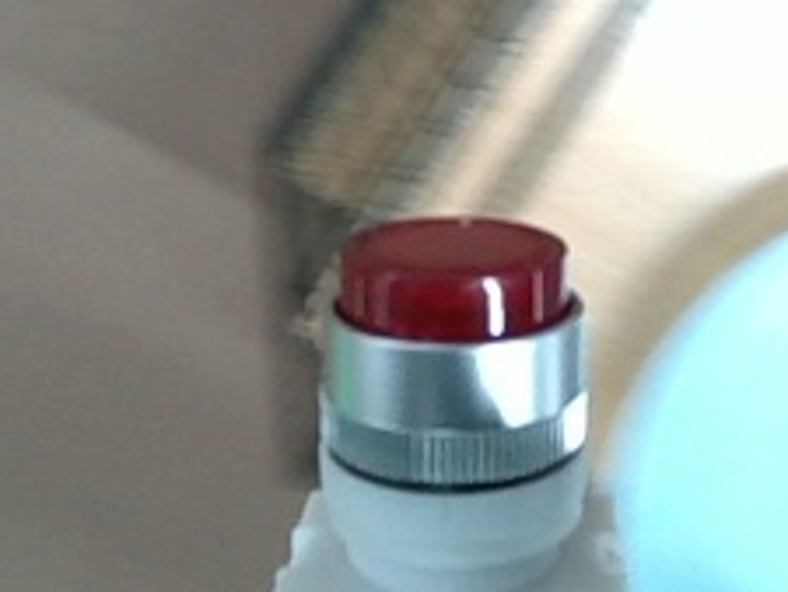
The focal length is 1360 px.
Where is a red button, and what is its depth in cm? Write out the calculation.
Pixel: (425, 278)
Endpoints: (341, 280), (565, 280)
Size in pixels = 565 - 341 = 224 px
Actual size ≈ 2.2 cm
Distance = focal length · actual size / size in pixels = 1360 · 2.2 / 224 = 13.4 cm
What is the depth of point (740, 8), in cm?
34.1
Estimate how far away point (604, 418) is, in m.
0.37
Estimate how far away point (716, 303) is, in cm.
35.2
